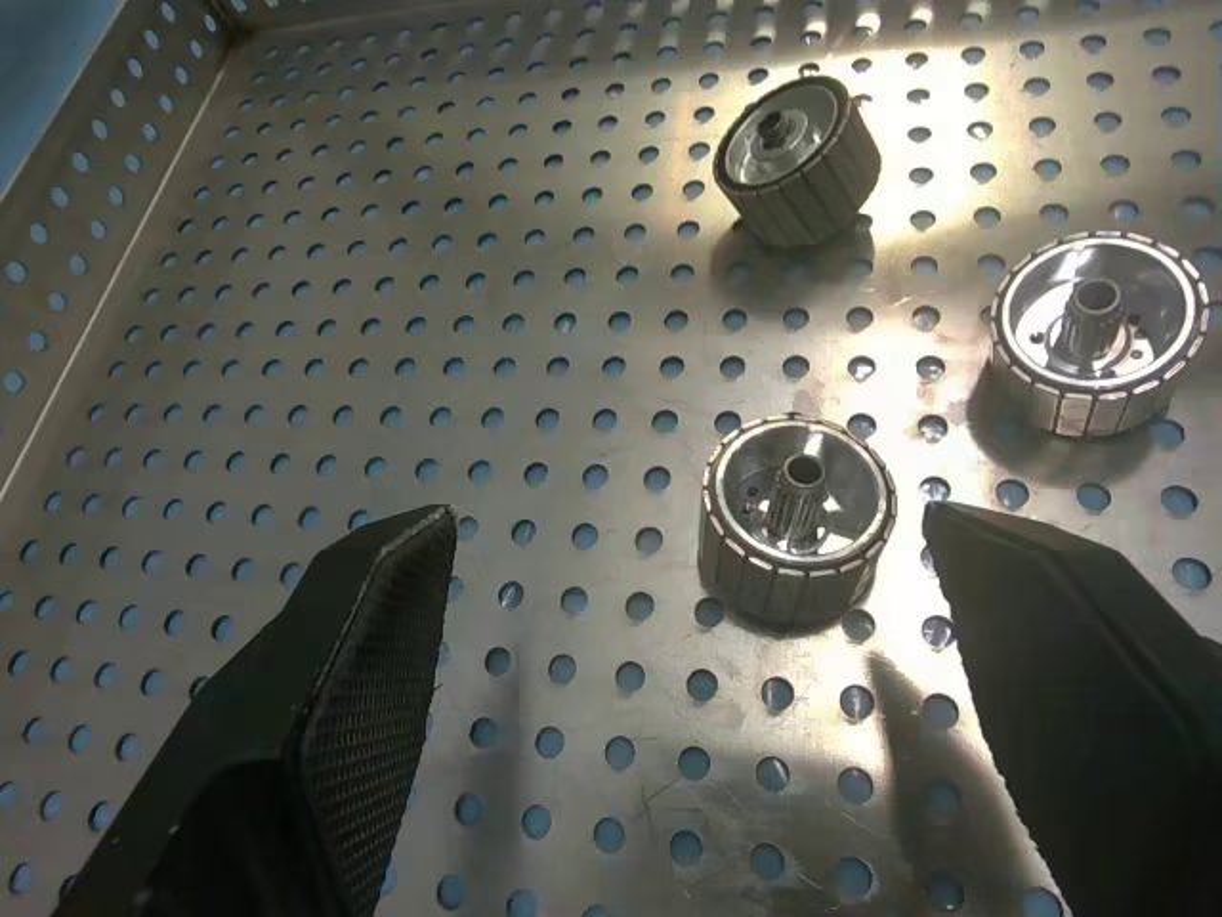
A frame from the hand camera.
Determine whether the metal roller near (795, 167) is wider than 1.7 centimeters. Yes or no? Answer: yes
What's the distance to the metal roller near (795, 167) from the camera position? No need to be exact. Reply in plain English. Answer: The metal roller near (795, 167) sits 7 inches from the camera.
